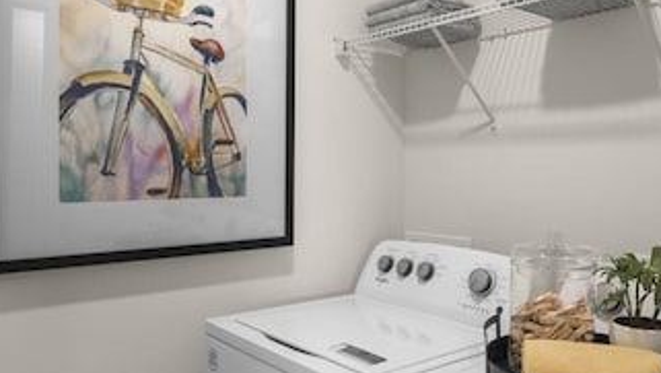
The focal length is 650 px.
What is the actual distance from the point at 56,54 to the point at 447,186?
110 centimetres

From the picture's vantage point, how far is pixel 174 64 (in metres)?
1.64

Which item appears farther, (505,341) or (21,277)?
(21,277)

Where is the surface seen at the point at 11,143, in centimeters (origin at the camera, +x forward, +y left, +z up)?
(143, 65, 8)

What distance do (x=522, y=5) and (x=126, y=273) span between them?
3.65 feet

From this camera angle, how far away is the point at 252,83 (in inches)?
69.7

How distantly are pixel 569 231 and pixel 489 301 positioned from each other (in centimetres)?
30

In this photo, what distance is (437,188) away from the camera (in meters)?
2.01

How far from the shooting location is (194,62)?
1.67 metres

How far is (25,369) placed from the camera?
58.2 inches

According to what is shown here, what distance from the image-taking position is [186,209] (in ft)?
5.44

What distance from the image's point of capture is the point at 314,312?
171 centimetres

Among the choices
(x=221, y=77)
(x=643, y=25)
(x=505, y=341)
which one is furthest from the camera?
(x=221, y=77)

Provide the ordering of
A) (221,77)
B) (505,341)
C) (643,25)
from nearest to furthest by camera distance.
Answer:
(505,341) < (643,25) < (221,77)

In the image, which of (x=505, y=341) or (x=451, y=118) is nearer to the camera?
(x=505, y=341)

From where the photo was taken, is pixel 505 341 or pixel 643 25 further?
pixel 643 25

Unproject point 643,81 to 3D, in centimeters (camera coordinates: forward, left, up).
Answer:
(145, -71, 24)

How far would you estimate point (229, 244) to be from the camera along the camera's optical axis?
1.72 metres

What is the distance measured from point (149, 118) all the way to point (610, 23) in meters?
1.11

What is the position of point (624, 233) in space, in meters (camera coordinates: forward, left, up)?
(1.48, -0.70, -0.11)

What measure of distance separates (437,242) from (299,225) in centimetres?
44

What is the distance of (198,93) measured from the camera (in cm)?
167

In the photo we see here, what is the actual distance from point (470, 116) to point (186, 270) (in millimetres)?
910
